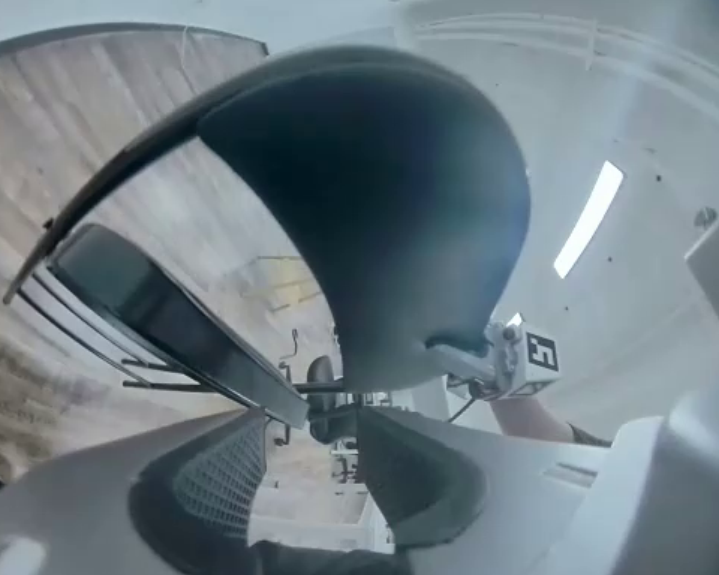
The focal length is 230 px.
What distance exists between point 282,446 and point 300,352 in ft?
3.32

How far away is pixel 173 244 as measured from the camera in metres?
0.83

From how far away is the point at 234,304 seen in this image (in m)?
1.28

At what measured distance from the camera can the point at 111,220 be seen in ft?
1.65

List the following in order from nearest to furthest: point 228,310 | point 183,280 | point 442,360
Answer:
point 442,360
point 183,280
point 228,310

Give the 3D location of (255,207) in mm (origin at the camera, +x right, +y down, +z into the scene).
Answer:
(-896, -725, 1804)

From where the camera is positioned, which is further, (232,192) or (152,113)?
(232,192)

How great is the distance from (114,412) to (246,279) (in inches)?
46.30

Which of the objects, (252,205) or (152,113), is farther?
(252,205)

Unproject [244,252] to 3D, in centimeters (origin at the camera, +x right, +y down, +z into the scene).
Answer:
(-84.1, -27.2, 153.0)

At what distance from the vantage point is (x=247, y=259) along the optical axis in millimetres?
1553

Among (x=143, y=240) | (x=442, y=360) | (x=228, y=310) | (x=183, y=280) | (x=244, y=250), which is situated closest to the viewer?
(x=442, y=360)

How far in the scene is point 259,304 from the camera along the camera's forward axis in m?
1.62

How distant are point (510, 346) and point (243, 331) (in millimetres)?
1428

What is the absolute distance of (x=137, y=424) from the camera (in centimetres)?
49.3

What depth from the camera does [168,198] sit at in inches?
31.98

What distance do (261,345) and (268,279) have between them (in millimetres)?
616

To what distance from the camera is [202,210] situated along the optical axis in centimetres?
108.4

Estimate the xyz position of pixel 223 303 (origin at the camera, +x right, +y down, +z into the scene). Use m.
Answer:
(-0.789, 0.090, 1.171)

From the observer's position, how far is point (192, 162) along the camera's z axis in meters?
1.00

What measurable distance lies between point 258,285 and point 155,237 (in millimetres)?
961

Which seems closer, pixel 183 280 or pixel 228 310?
pixel 183 280

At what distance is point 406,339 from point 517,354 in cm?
16.2
